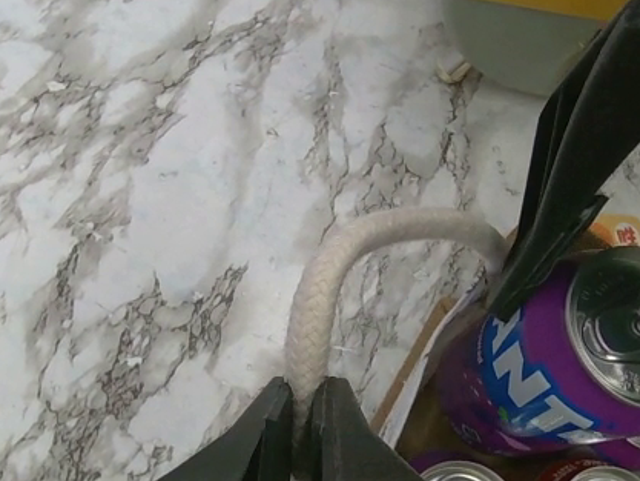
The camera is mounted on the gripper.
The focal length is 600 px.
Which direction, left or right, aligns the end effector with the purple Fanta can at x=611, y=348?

Right.

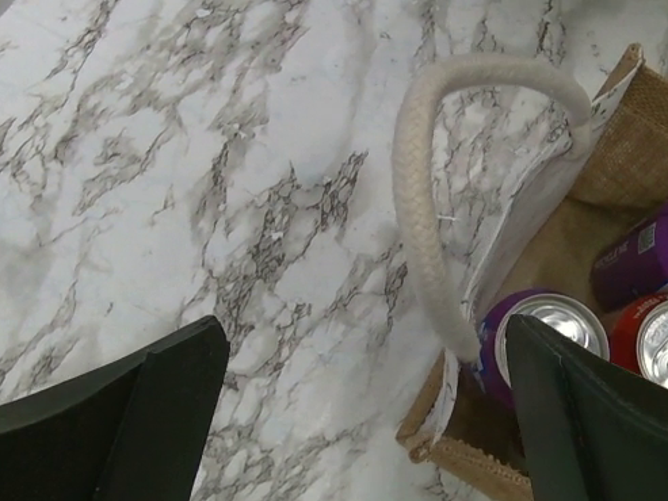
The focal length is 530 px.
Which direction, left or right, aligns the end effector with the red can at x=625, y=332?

Right.

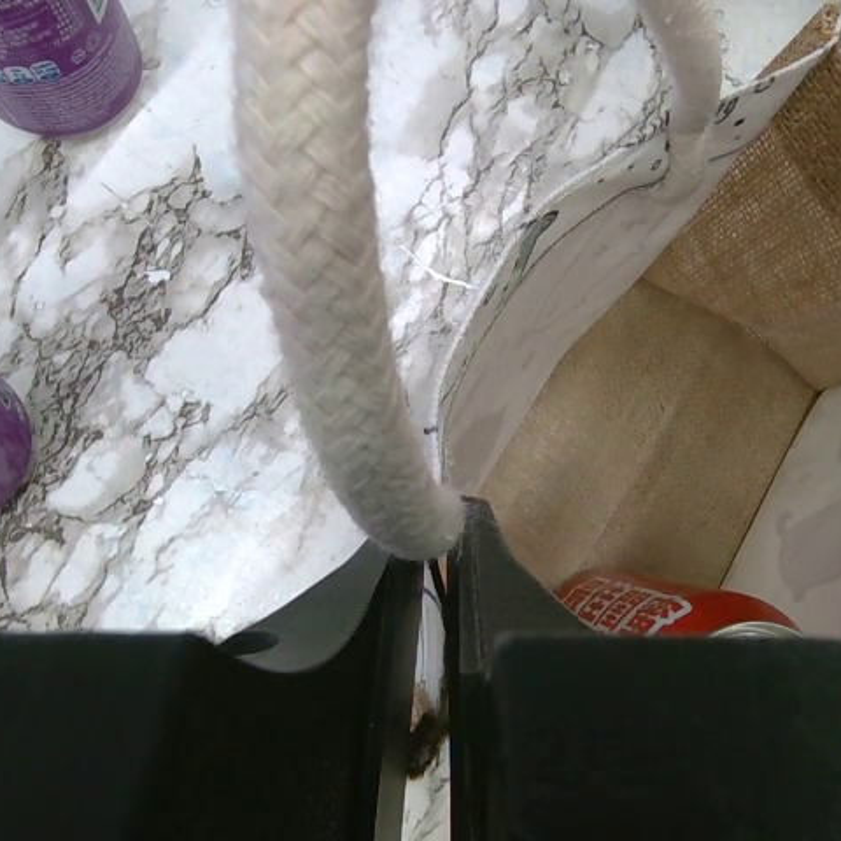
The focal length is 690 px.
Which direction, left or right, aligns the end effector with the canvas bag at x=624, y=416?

Right.

